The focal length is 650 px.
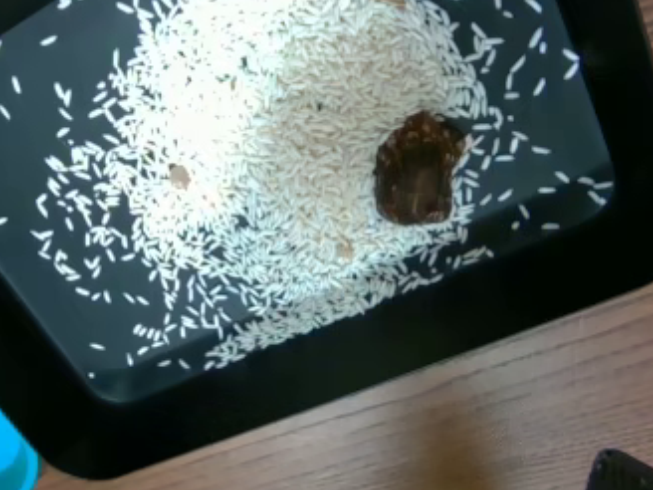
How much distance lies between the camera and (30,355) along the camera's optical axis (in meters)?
0.281

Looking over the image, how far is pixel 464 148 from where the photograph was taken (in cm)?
24.8

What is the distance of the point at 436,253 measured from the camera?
10.57 inches

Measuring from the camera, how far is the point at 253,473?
1.068ft

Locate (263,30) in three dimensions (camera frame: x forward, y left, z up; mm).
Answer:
(229, 23, 76)

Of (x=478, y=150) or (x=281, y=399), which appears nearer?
(x=478, y=150)

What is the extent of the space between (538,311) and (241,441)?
0.156 metres

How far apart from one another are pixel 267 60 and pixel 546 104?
0.103m

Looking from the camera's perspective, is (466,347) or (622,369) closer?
(466,347)

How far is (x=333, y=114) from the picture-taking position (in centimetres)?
24.2

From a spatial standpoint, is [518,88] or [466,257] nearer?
[518,88]

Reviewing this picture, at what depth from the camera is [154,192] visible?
257mm

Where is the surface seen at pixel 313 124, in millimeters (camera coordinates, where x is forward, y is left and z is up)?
(243, 5, 45)

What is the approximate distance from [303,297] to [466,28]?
0.406 ft

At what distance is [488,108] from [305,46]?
0.232ft

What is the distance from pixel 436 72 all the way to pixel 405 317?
0.329 ft

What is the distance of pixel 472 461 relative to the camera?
0.318 metres

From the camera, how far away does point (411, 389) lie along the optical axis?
0.986ft

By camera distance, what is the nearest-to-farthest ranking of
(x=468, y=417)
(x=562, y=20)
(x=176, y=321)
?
(x=562, y=20) < (x=176, y=321) < (x=468, y=417)

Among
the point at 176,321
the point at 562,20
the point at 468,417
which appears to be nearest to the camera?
the point at 562,20

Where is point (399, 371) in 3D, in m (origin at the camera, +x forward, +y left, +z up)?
(0.258, -0.028, -0.050)

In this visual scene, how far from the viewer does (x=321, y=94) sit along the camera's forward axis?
0.238 m

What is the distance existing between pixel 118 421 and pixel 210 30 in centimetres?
18.4
